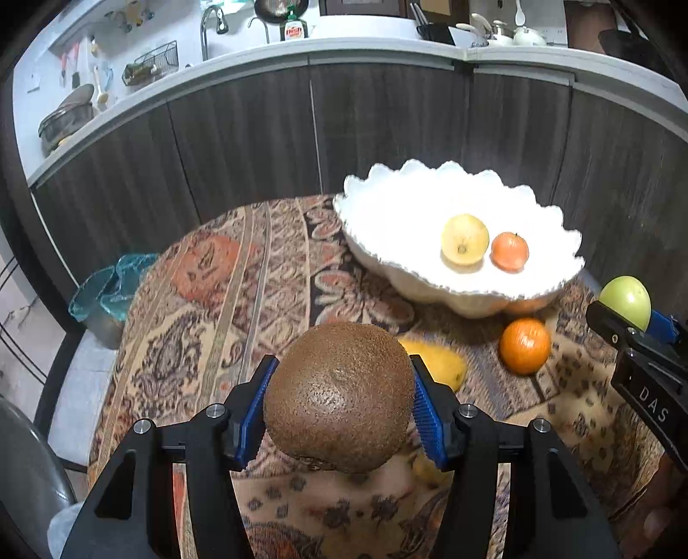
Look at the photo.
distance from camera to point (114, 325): 0.71m
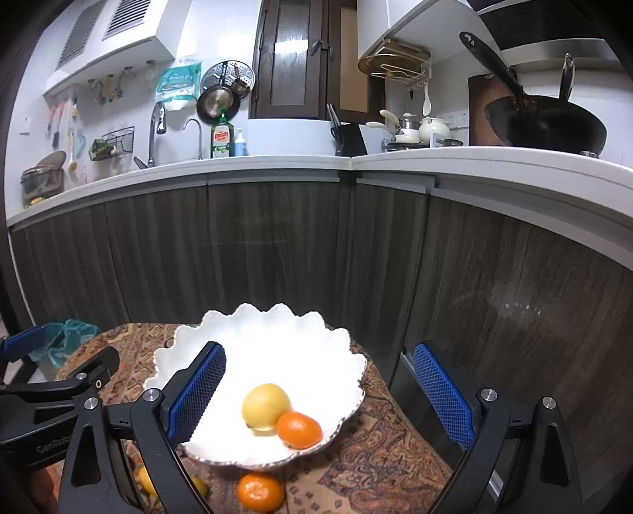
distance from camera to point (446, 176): 0.33m
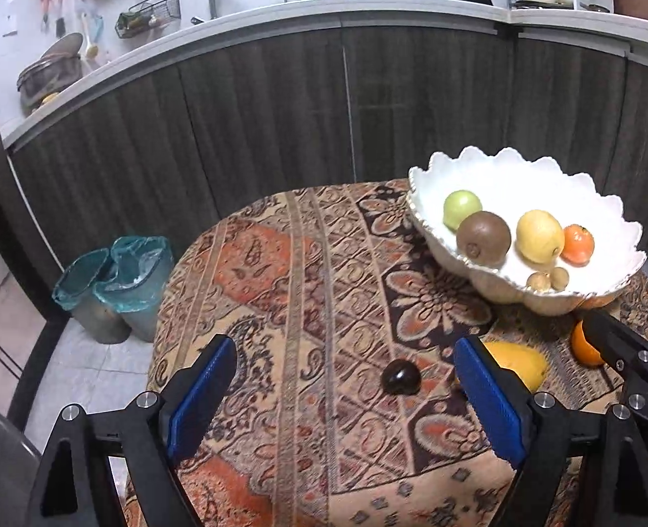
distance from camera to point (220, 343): 0.10m
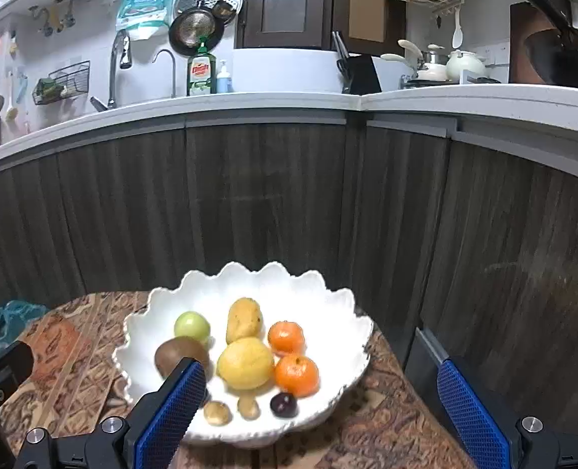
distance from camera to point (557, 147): 0.20m
